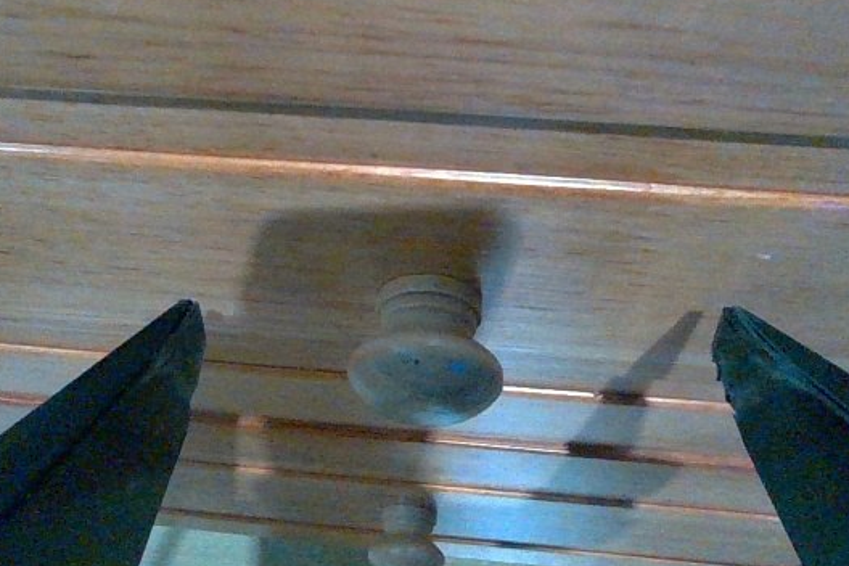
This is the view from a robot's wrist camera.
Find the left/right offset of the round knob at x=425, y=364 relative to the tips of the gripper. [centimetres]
left: 0.5 cm
